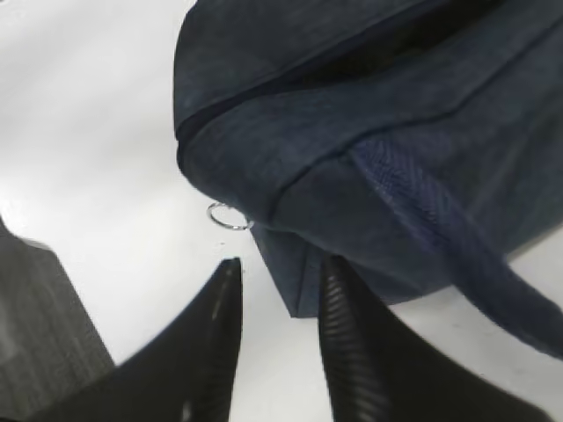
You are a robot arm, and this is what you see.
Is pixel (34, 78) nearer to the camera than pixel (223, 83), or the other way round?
Pixel (223, 83).
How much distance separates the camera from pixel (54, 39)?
541 millimetres.
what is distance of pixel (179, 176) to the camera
376 millimetres.
